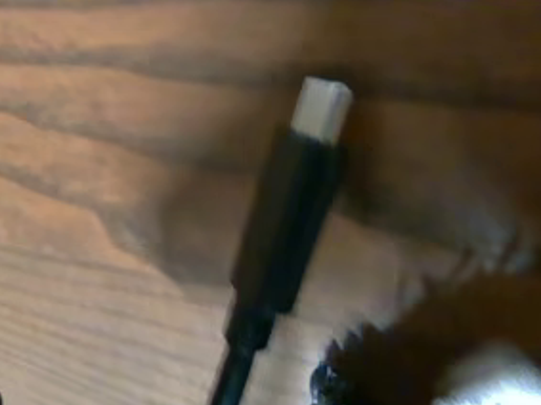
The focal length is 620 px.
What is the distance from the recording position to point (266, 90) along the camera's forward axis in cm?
8.7

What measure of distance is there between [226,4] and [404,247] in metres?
0.040

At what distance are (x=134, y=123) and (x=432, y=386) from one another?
0.060 m

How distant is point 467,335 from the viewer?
8.4cm

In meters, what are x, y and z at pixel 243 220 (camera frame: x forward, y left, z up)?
(0.097, 0.005, -0.003)

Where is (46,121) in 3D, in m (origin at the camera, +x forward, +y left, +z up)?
(0.115, 0.043, 0.016)

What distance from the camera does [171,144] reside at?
10.0 cm

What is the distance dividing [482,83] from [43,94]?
0.252 feet

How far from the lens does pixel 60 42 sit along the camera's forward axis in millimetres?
106

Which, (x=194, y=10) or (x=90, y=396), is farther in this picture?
(x=90, y=396)

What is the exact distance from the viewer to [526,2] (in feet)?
0.226

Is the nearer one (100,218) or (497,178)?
(497,178)

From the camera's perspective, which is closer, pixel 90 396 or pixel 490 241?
pixel 490 241

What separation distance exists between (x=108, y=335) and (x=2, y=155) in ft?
0.147

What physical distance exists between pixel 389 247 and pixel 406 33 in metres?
0.027

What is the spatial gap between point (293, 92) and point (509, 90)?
26 mm

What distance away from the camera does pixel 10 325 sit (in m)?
0.148

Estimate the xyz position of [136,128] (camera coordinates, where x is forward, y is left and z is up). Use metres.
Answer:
(0.103, 0.023, 0.012)

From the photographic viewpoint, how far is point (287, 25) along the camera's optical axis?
83 mm

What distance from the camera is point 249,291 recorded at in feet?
0.274

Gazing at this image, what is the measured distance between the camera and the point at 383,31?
0.077 m

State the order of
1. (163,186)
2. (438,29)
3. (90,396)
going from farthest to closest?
(90,396)
(163,186)
(438,29)

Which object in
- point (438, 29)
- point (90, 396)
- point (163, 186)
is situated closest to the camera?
point (438, 29)
